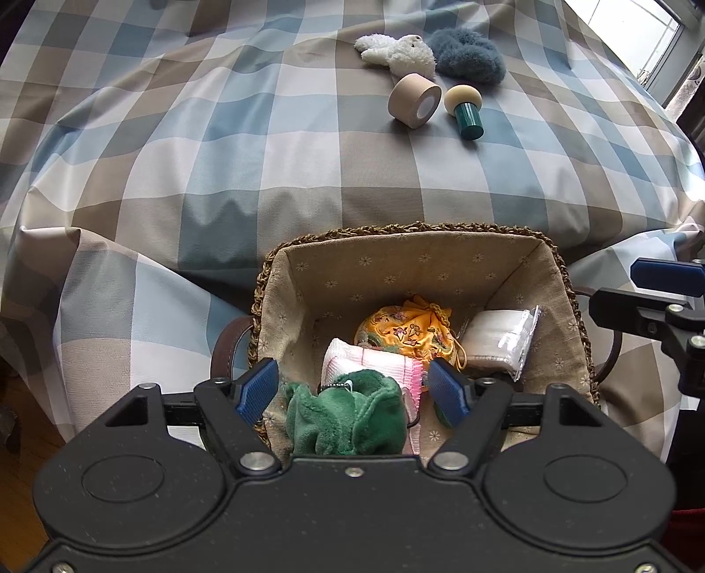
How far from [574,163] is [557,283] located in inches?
6.47

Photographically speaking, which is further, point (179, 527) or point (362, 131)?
point (362, 131)

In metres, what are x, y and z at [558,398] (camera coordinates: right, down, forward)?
(0.059, 0.032, 0.078)

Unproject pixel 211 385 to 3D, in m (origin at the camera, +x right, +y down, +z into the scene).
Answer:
(-0.045, 0.031, 0.094)

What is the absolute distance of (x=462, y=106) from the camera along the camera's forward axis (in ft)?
0.859

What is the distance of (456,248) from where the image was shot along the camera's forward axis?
237 millimetres

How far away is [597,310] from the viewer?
0.392 ft

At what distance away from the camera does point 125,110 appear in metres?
0.268

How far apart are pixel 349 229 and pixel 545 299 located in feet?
0.545

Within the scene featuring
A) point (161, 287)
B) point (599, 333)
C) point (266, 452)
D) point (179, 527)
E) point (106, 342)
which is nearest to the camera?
point (179, 527)

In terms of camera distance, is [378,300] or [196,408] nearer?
[196,408]

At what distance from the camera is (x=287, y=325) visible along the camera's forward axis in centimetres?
21.8

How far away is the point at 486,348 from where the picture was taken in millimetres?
239

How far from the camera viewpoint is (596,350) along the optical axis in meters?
0.227

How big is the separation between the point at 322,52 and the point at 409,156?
7.86 inches

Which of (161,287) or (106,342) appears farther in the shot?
(161,287)

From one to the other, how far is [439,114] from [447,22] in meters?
0.254

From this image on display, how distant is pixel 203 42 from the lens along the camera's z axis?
33.2 cm

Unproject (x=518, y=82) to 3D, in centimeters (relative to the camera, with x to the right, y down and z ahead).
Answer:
(22.6, -28.1, 34.8)

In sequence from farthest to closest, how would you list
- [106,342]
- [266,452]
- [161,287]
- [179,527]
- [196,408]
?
[161,287]
[106,342]
[196,408]
[266,452]
[179,527]

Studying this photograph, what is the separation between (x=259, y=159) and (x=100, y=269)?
0.148 meters

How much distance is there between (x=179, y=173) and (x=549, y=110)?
42.7 cm

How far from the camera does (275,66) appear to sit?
298mm
